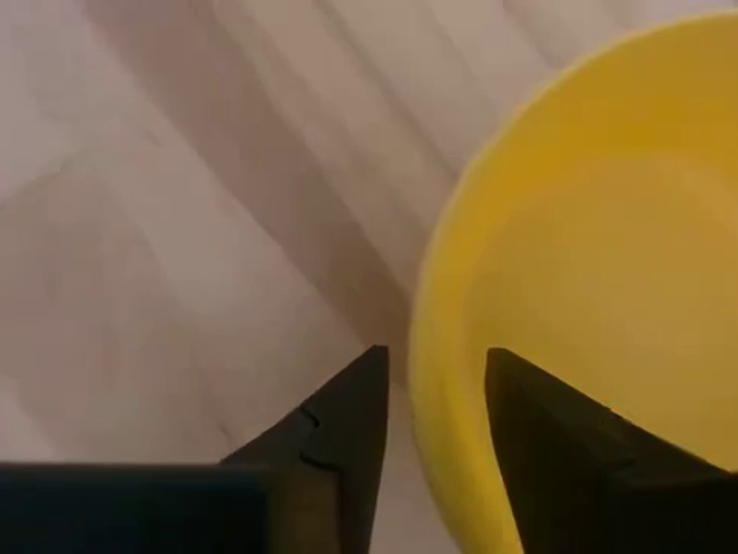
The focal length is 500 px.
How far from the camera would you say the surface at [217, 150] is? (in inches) The surface at [217, 150] sits about 5.1 in away.
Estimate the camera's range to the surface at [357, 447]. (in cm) About 7.3 cm.
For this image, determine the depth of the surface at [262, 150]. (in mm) Somewhere near 130 mm.
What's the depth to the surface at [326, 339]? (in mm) About 130 mm.
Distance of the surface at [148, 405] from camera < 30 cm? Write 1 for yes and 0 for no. 1
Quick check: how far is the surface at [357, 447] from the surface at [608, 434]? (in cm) That's roughly 3.5 cm.
